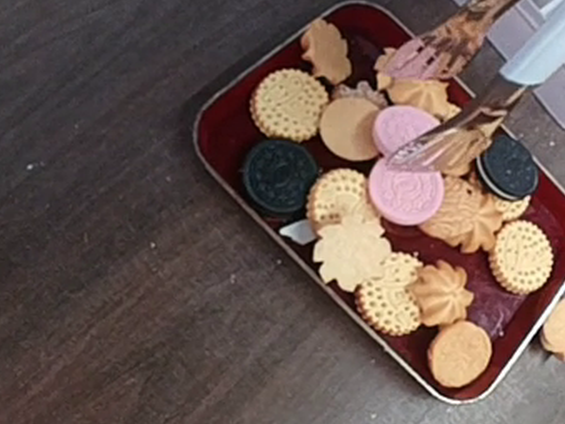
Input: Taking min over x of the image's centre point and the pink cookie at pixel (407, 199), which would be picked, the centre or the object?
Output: the centre
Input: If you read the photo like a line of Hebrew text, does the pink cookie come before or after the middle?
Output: before
